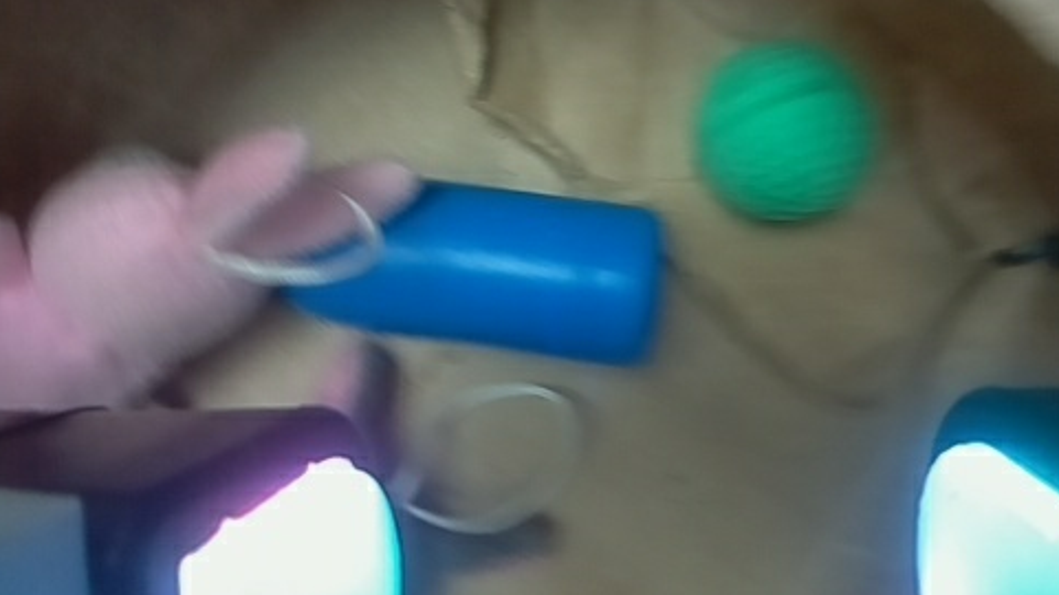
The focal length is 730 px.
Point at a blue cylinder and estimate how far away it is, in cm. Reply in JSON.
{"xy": [494, 269], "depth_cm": 13.5}
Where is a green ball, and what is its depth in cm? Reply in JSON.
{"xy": [780, 131], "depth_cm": 13.9}
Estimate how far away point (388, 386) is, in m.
0.161
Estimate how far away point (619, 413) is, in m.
0.165
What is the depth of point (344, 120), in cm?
15.6
